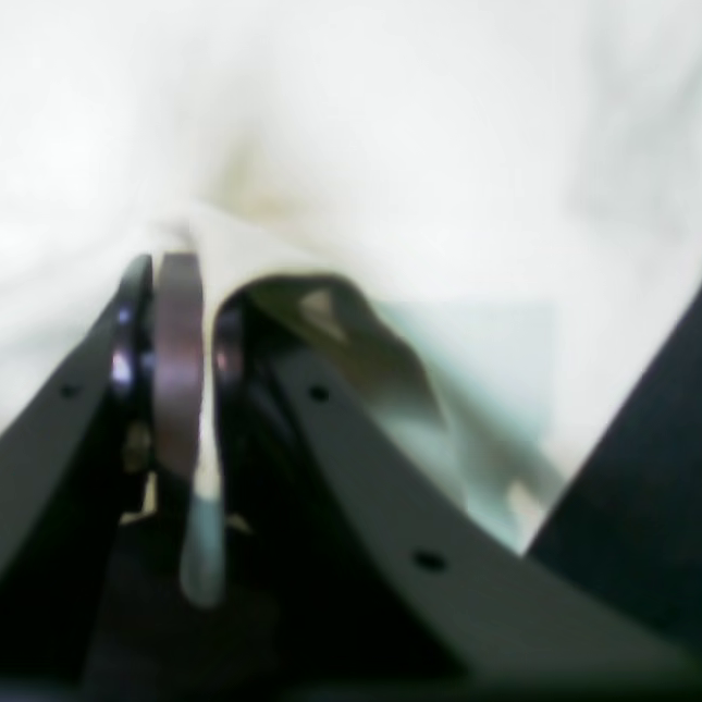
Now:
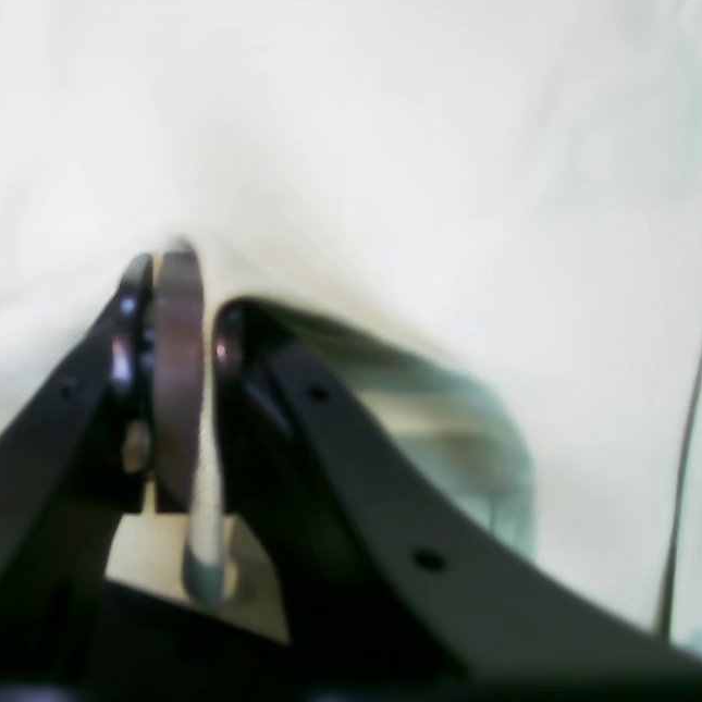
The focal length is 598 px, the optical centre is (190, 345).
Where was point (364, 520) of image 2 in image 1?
on the gripper
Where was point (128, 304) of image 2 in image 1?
on the gripper
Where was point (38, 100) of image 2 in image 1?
out of view
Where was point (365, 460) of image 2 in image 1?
on the gripper
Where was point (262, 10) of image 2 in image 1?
out of view
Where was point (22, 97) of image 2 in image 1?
out of view
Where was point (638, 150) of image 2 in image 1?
out of view
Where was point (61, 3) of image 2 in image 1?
out of view
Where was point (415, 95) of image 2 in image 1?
out of view
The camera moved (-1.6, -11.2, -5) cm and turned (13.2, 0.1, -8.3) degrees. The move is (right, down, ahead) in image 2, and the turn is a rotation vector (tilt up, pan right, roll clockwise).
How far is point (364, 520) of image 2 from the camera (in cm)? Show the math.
Same point in image 1: it moves with the camera, so can't triangulate
Depth ≈ 6.2 cm
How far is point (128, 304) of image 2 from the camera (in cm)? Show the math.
Same point in image 1: it moves with the camera, so can't triangulate
Depth ≈ 10.0 cm
